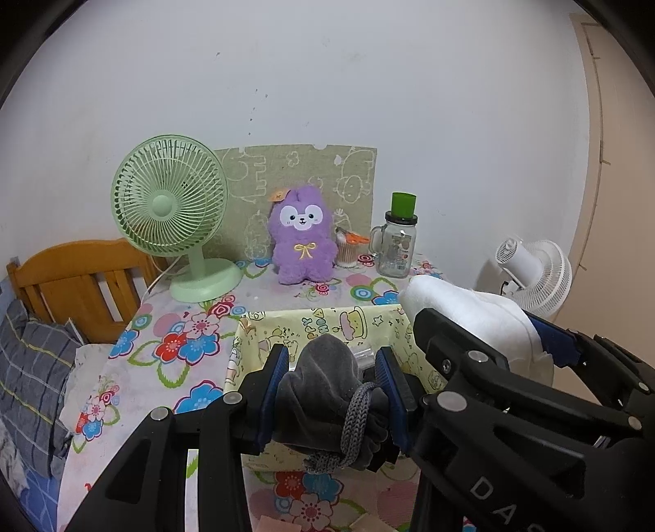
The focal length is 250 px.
Is the purple plush toy at column 299, row 222 the wrong answer to 'which is more to the left in this image, the purple plush toy at column 299, row 222 or the green desk fan at column 169, row 189?'
=> Yes
A curtain drawn across the picture starting from the right side would cover which first, the green desk fan at column 169, row 189 or the green lid at column 403, row 202?
=> The green lid
Suppose the purple plush toy at column 299, row 222 is rotated so it points at the green lid at column 403, row 202. Does it then point right or left in the camera's view?
=> Right
